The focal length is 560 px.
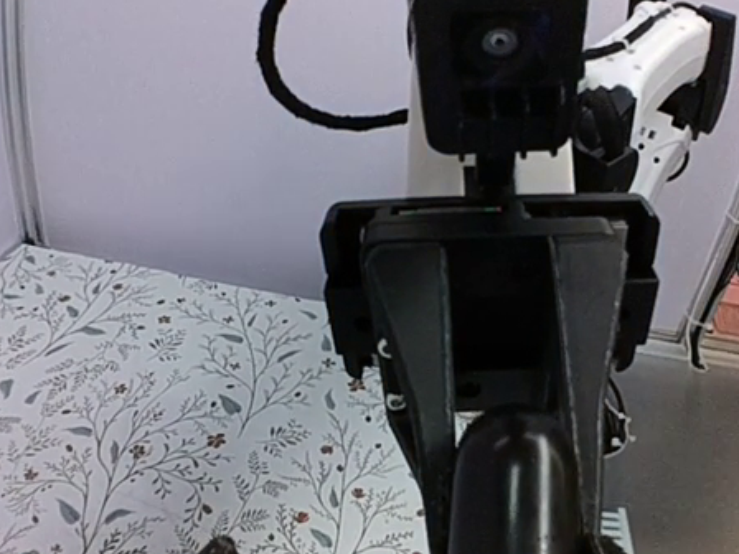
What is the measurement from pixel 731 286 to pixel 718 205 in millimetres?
280

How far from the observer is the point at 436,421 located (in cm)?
11.7

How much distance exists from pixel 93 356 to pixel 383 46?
479 millimetres

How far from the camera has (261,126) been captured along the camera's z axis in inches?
26.82

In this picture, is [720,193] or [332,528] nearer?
[332,528]

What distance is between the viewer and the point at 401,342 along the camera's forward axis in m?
0.129

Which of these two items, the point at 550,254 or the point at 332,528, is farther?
the point at 332,528

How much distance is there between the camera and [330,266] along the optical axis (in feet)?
0.565

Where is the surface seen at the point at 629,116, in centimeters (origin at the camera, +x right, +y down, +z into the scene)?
(14.1, -8.9, 27.7)

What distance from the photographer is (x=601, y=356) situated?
0.389 ft

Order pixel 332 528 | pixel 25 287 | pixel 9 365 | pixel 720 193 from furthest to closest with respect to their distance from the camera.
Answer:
pixel 25 287 → pixel 720 193 → pixel 9 365 → pixel 332 528

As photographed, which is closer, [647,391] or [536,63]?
[536,63]

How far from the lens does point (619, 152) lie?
0.263 metres

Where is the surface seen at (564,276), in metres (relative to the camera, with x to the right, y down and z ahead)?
(0.048, 0.000, 0.132)

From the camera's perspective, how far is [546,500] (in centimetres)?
8.6

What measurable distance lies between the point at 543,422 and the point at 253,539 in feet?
1.272

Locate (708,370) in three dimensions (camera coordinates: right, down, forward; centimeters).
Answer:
(46.0, 12.8, 66.3)

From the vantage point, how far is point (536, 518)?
8.5 cm

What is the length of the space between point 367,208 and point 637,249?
83 millimetres

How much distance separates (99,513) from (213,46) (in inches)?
21.02

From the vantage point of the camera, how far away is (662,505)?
46.6cm

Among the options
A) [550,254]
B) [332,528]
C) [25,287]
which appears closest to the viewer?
[550,254]

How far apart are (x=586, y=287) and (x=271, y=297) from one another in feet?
2.006
